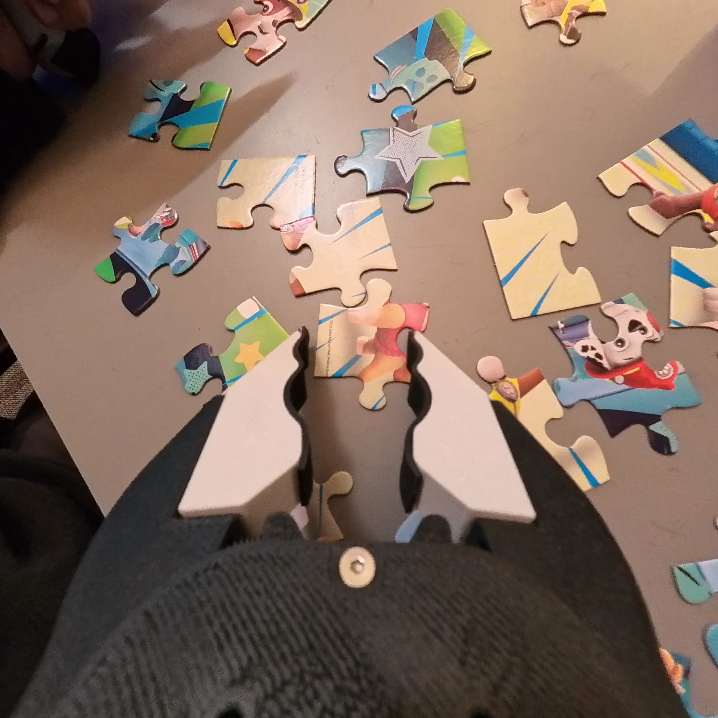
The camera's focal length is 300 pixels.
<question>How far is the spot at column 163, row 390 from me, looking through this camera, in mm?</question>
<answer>Approximately 163 mm.</answer>
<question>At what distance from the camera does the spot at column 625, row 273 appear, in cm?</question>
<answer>Approximately 15.2 cm.</answer>
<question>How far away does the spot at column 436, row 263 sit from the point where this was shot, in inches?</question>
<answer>Approximately 6.4 in.</answer>
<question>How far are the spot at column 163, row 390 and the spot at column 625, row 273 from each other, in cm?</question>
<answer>Approximately 24.8 cm.</answer>
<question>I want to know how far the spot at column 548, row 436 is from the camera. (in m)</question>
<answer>Approximately 0.142 m.</answer>
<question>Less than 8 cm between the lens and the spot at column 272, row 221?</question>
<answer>No.</answer>
